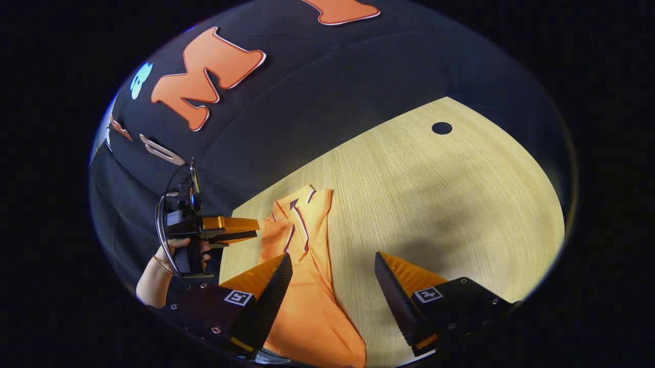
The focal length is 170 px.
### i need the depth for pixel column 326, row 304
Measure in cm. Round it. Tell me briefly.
About 23 cm.

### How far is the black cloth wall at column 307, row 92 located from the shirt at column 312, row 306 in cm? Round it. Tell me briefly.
Close to 54 cm.

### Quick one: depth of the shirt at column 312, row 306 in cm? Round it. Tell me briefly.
24 cm.

